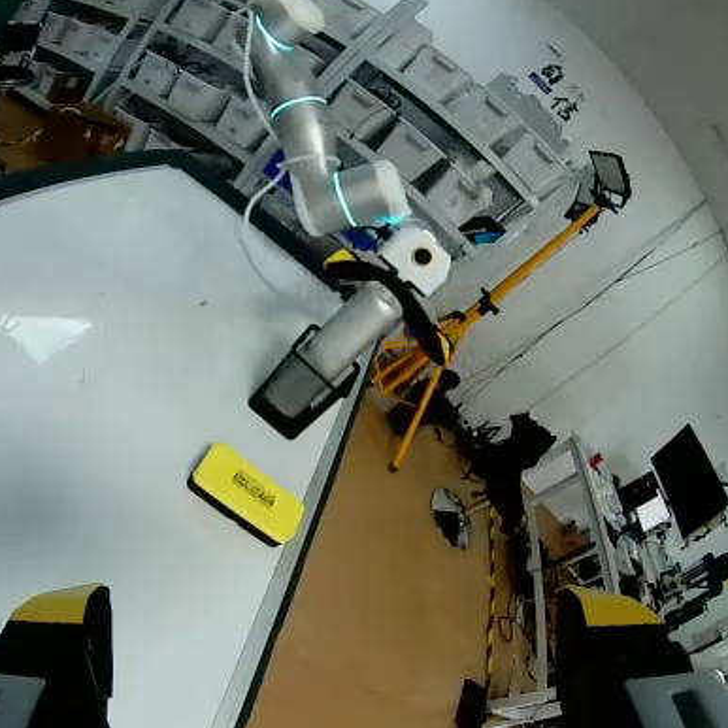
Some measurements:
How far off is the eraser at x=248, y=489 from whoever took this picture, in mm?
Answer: 358 mm
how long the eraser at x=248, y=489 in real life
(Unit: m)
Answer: 0.114 m
